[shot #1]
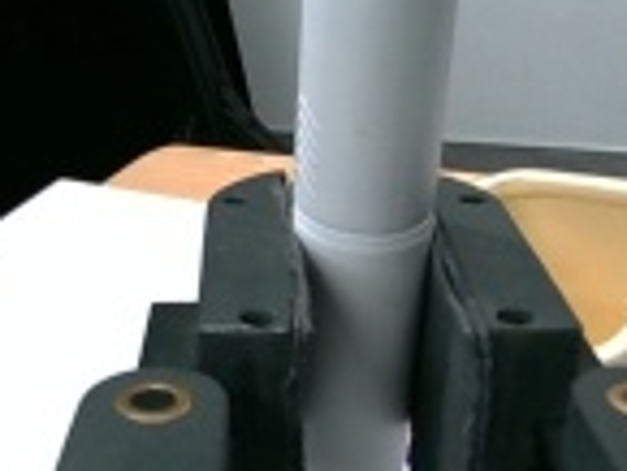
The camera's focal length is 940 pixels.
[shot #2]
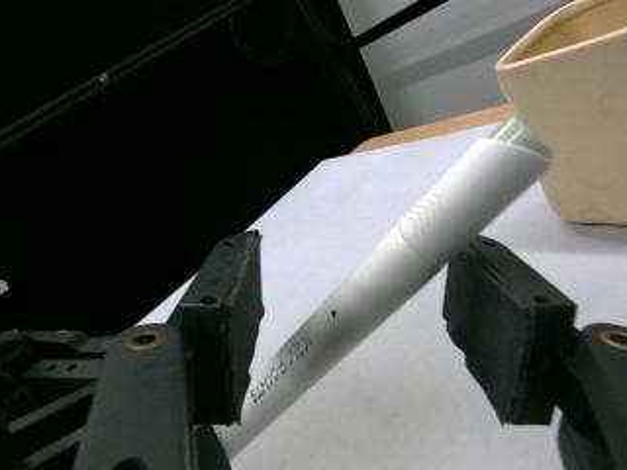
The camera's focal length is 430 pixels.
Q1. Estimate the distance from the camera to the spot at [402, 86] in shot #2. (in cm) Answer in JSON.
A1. {"result_cm": 180.4}

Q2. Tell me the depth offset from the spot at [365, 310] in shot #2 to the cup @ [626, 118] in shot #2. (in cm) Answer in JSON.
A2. {"result_cm": 9.1}

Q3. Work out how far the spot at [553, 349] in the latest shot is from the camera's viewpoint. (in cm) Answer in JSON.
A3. {"result_cm": 7.1}

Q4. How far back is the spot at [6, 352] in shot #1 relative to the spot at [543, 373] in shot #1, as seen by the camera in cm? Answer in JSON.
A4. {"result_cm": 44.9}

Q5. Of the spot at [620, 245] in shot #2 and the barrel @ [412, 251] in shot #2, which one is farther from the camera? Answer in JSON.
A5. {"result": "spot at [620, 245] in shot #2"}

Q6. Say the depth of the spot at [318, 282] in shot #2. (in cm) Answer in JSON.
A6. {"result_cm": 38.6}

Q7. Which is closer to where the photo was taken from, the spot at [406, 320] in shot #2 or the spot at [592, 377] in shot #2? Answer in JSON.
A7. {"result": "spot at [592, 377] in shot #2"}

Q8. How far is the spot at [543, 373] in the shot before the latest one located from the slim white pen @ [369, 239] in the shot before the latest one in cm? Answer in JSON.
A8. {"result_cm": 2.2}

